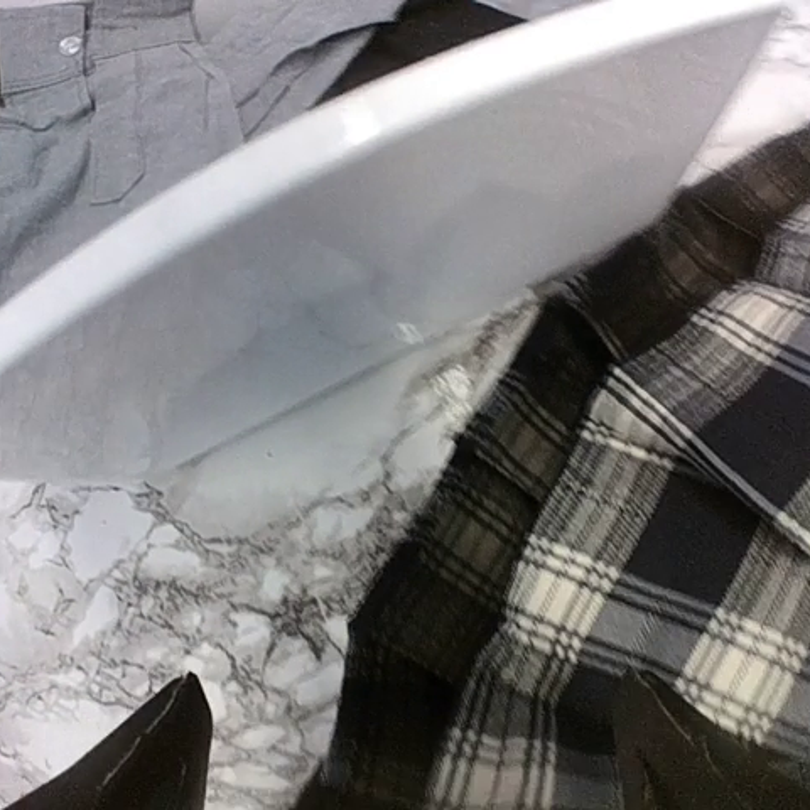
The sideways and vertical offset from the gripper's axis to the grey cloth seen at [117, 105] is 14 cm to the left and 13 cm up.
The separation between the fingertips and the plaid cloth seen at [687, 490] measures 15 cm.
The grey cloth seen at [117, 105] lies ahead of the gripper tips, along the gripper axis, by 20 cm.
